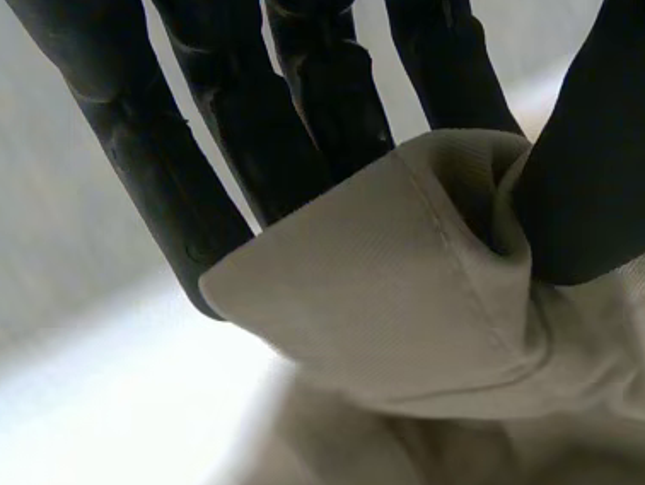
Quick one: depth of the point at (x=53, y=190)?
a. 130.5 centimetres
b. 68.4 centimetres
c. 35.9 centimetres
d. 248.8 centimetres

b.

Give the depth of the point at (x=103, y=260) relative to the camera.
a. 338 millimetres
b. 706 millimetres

b.

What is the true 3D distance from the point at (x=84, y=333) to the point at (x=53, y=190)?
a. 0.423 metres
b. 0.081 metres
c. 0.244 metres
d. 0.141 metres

d.

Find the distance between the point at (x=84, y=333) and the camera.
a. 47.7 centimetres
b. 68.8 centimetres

b.

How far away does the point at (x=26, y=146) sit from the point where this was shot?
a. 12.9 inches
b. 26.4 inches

b.

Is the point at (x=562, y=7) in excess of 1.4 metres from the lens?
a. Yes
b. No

b.

